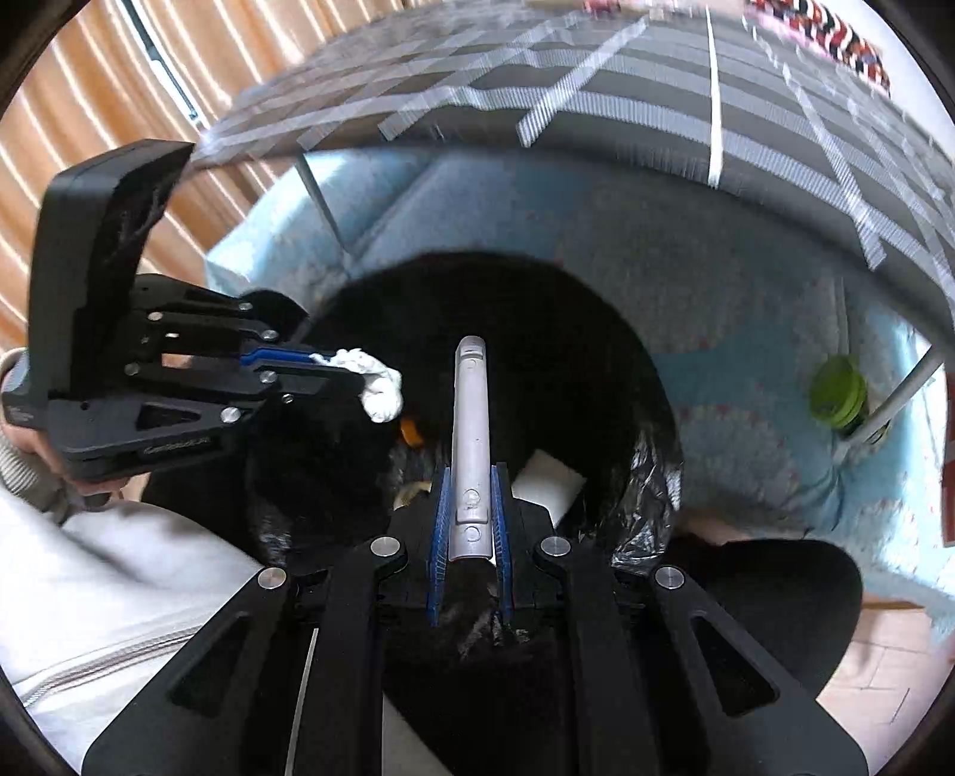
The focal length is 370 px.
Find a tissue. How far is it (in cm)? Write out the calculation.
Position in the image: (376, 381)
Edge pixels: (340, 349), (401, 412)
Apparent size = √((401 - 340)² + (412 - 349)²) = 88 px
Actual size ≈ 4.2 cm
Distance from the camera = focal length × actual size / apparent size = 370 × 4.2 / 88 = 17.7 cm
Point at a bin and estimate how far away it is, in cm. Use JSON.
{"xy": [650, 388], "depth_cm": 15.4}
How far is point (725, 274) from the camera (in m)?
0.320
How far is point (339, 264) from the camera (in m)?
0.485
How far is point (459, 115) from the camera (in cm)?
8.7
